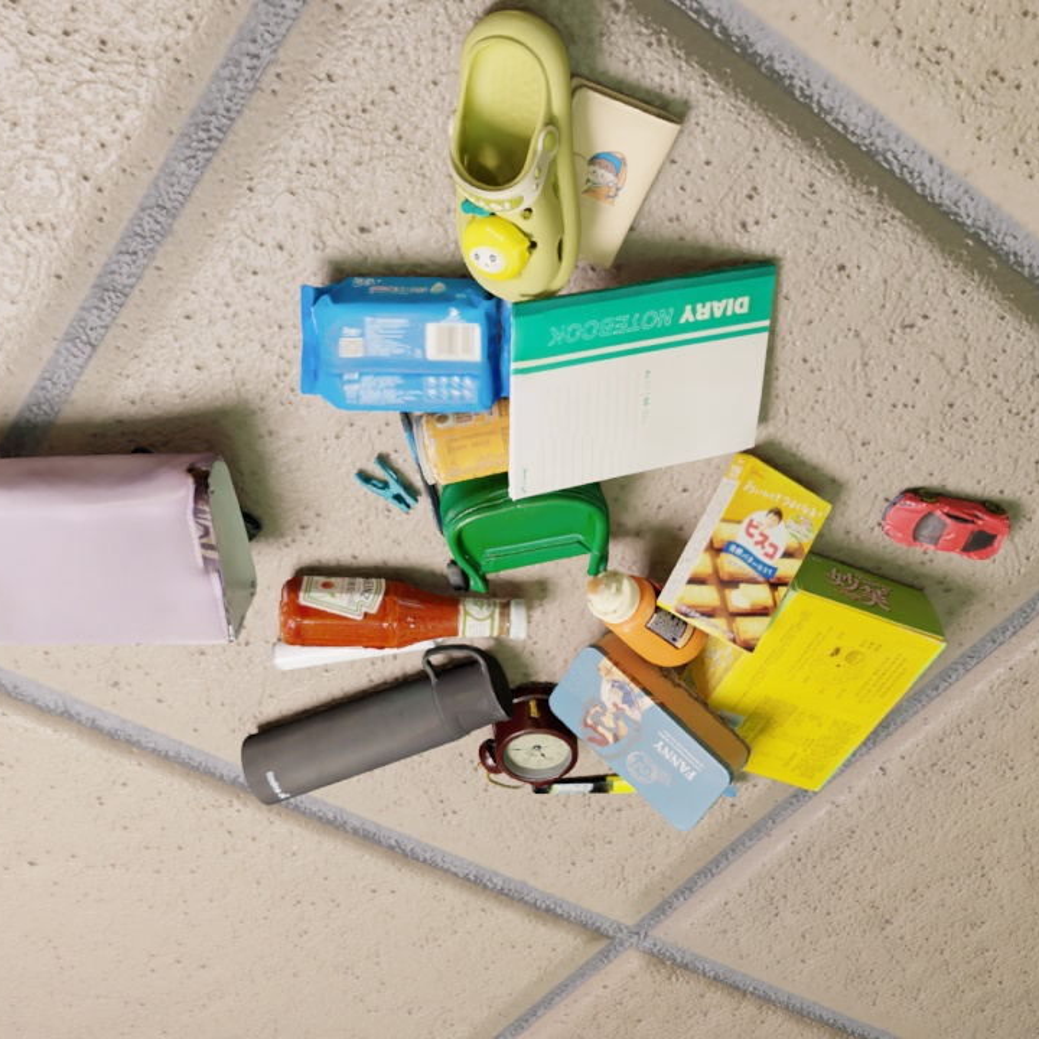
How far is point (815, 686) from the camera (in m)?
1.13
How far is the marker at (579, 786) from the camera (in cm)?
128.7
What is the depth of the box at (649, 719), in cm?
114.0
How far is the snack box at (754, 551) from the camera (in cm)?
106.1
